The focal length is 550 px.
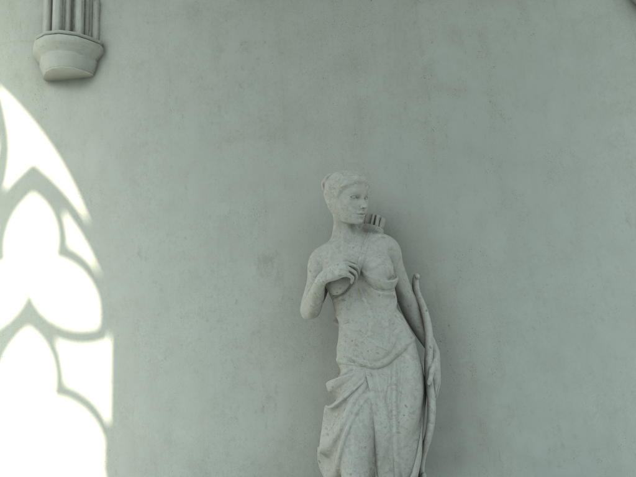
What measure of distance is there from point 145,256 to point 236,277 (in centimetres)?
72

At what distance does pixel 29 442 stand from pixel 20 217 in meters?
1.68

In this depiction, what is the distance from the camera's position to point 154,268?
4.09 m

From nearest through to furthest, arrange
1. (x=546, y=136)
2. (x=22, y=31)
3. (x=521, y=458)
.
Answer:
(x=521, y=458), (x=546, y=136), (x=22, y=31)

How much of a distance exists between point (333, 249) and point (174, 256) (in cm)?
129

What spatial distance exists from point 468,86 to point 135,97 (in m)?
2.57

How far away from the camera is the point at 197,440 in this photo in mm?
3856

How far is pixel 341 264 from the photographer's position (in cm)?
324

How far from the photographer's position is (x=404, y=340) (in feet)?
10.9

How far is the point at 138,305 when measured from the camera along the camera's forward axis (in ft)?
13.3

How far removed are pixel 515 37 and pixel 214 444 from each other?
367 cm

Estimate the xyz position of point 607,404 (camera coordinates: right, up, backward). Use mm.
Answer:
(1910, -1095, -3631)

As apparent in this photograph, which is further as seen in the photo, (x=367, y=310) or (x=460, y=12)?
(x=460, y=12)

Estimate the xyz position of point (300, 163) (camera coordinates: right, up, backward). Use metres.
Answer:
(-0.13, 0.56, -4.11)

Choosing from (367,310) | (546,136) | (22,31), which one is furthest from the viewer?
(22,31)

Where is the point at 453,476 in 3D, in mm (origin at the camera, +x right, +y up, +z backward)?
(896, -1576, -3653)

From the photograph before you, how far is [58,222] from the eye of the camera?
4227 millimetres

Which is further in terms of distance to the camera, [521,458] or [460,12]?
[460,12]

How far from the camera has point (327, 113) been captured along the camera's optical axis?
4156mm

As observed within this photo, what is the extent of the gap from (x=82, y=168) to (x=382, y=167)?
7.59ft

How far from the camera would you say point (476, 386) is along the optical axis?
3.73 m

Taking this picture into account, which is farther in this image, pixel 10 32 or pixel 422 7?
pixel 10 32

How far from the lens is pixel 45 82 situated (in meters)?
4.44
